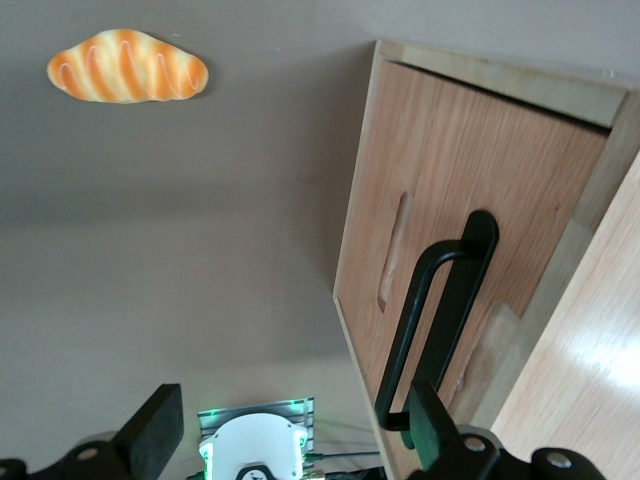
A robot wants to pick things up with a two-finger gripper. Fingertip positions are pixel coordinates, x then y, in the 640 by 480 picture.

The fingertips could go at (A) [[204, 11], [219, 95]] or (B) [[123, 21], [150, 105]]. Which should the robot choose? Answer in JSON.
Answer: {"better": "B", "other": "slips"}

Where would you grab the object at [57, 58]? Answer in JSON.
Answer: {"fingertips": [[121, 16], [142, 110]]}

